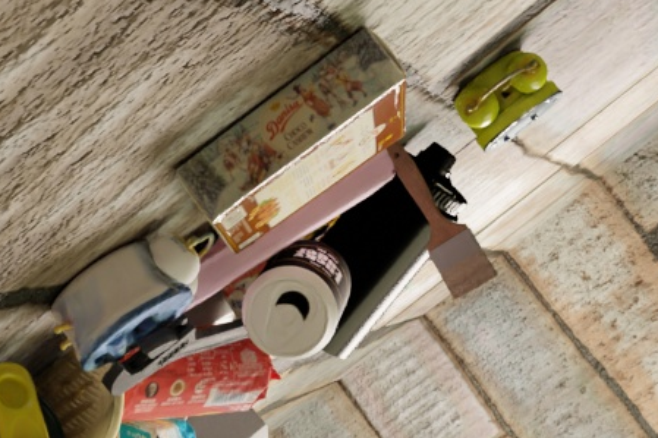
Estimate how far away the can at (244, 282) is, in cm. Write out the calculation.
Edges: (288, 246), (234, 315)
Real span across the line of sight ≈ 7.4 cm
Span in the image = √((288 − 234)² + (315 − 246)²) = 88 px
Focal length ≈ 1340 px
Depth = focal length × real span ÷ span in the image = 1340 × 7.4 ÷ 88 = 112.7 cm
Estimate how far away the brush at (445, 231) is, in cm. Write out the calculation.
Edges: (399, 145), (472, 291)
Real span across the line of sight ≈ 13.3 cm
Span in the image = √((472 − 399)² + (291 − 145)²) = 163 px
Depth = focal length × real span ÷ span in the image = 1340 × 13.3 ÷ 163 = 109.3 cm
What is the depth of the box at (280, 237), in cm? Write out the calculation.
Edges: (196, 282), (393, 161)
Real span across the line of sight ≈ 17.9 cm
Span in the image = √((393 − 196)² + (282 − 161)²) = 231 px
Depth = focal length × real span ÷ span in the image = 1340 × 17.9 ÷ 231 = 103.8 cm
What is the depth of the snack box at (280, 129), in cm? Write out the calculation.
Edges: (200, 209), (401, 66)
Real span across the line of sight ≈ 15.6 cm
Span in the image = √((401 − 200)² + (209 − 66)²) = 247 px
Depth = focal length × real span ÷ span in the image = 1340 × 15.6 ÷ 247 = 84.6 cm
